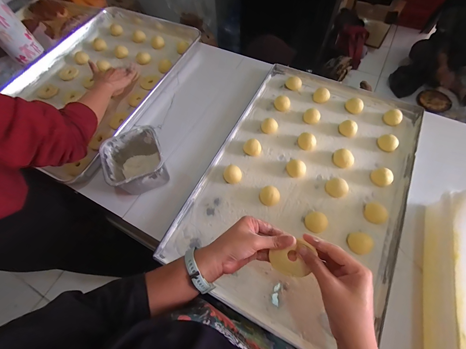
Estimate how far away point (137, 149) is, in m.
0.44
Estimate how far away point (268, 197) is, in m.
0.46
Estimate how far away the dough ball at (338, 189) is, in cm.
48.0
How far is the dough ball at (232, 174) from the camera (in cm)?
50.2
